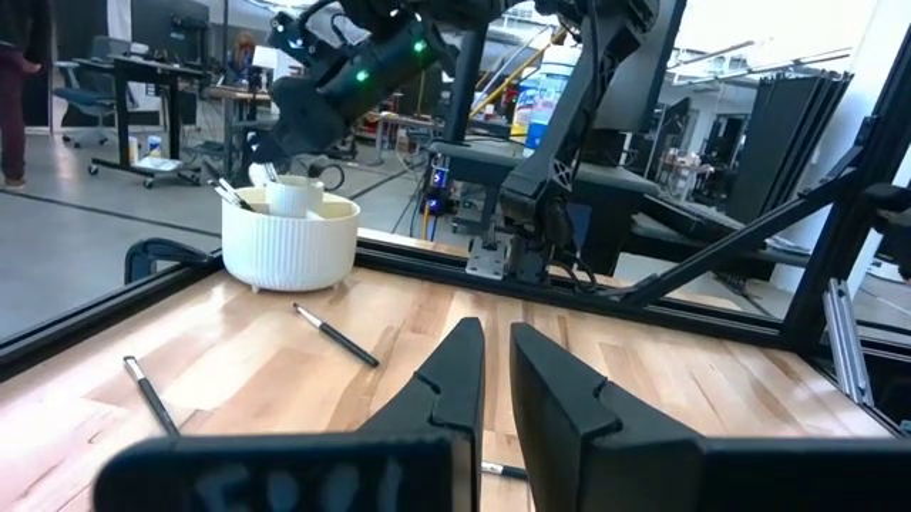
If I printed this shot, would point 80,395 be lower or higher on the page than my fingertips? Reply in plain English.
In the shot, point 80,395 appears lower than the fingertips.

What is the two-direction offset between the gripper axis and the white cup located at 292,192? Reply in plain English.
The gripper should go 19.1 centimeters left and 4.5 centimeters down.

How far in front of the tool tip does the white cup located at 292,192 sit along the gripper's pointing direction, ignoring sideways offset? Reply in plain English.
The white cup located at 292,192 is 39.2 centimeters ahead.

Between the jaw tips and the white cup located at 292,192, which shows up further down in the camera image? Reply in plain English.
In the camera image, the jaw tips appear further down.

